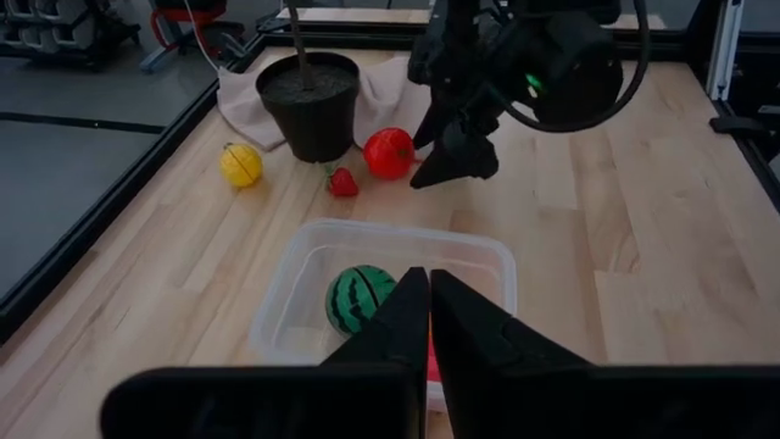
Which way the yellow fruit near (x=239, y=160) moves to reach the green striped toy watermelon, left or right in the image: right.
In this shot, the vertical image direction of the green striped toy watermelon with respect to the strawberry near (x=343, y=187) is down.
Distance to the camera of the yellow fruit near (x=239, y=160), compared with the green striped toy watermelon: farther.
The way the green striped toy watermelon must go, vertically in the frame, to land at the dark pot near (x=315, y=122) is up.
